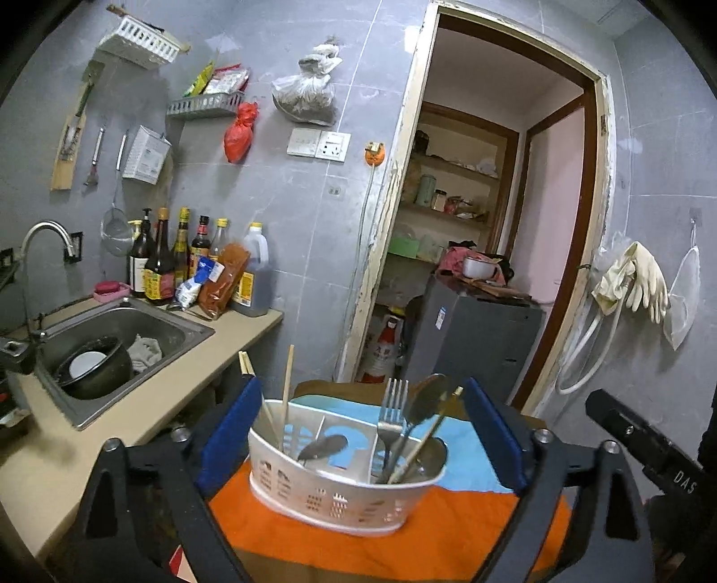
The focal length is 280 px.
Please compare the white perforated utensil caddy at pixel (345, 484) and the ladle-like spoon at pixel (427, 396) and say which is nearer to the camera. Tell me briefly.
The white perforated utensil caddy is in front.

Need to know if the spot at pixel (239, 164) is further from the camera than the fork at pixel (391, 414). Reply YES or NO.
YES

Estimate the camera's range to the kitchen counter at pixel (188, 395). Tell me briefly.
0.370 m from the camera.

